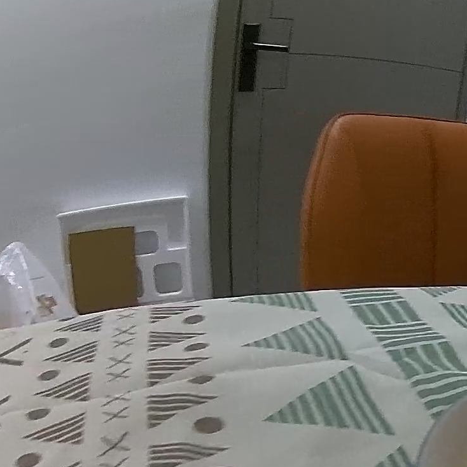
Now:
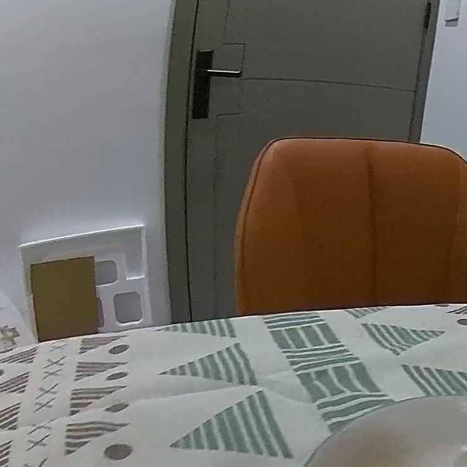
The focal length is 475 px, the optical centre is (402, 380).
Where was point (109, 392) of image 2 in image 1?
[190, 363]
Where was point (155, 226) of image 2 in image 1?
[198, 198]
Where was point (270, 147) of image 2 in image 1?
[335, 121]
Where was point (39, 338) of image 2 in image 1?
[82, 307]
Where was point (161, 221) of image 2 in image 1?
[204, 192]
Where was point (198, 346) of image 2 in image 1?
[279, 319]
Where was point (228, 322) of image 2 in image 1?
[306, 296]
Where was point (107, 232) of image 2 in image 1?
[149, 203]
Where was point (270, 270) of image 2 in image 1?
[336, 244]
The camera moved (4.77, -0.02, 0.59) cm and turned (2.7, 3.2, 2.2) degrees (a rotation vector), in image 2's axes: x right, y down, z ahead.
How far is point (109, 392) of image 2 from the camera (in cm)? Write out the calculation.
Same point in image 1: (190, 363)
Lens distortion: too large to triangulate
Estimated depth ≈ 30.8 cm
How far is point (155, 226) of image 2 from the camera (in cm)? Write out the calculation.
Same point in image 1: (198, 198)
Lens distortion: too large to triangulate
Estimated depth ≈ 135.9 cm
